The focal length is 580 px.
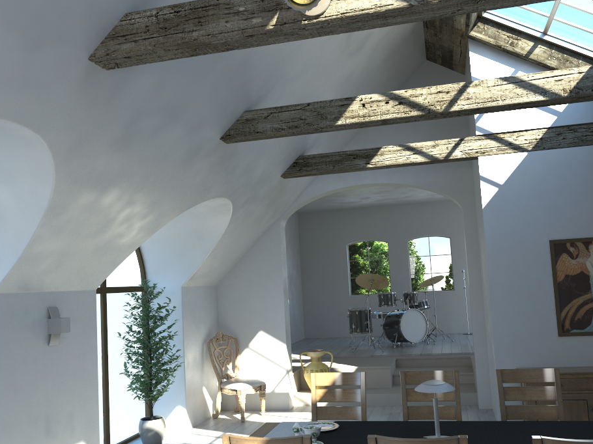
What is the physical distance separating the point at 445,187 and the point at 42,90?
5.75 metres

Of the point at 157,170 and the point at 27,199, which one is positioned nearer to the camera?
the point at 27,199

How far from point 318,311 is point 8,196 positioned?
9887 millimetres

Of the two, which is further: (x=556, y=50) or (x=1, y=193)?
(x=556, y=50)

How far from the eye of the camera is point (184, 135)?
4.74 metres

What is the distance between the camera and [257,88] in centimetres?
507

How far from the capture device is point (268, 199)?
24.4 feet

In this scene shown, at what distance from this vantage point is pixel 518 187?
6419 mm

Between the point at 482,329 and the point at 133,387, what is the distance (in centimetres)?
446

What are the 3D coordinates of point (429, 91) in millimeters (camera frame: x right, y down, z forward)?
(1102, -1085, 4804)

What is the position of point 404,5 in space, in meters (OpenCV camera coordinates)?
(0.54, -1.08, 2.90)

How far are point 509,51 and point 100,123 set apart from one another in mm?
4736

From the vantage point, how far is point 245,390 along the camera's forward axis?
760cm

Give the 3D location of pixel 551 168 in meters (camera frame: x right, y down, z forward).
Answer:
(2.82, -0.59, 6.35)

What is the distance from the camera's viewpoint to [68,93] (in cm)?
342

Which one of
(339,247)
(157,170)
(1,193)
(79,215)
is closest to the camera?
(1,193)

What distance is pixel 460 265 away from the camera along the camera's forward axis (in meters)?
12.7

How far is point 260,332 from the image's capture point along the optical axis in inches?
328

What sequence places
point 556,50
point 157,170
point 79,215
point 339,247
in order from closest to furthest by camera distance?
point 79,215
point 157,170
point 556,50
point 339,247

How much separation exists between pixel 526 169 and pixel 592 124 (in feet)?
2.77

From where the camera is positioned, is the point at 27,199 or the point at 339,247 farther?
the point at 339,247

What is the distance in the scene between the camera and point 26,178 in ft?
12.9

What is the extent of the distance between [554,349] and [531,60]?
10.5ft
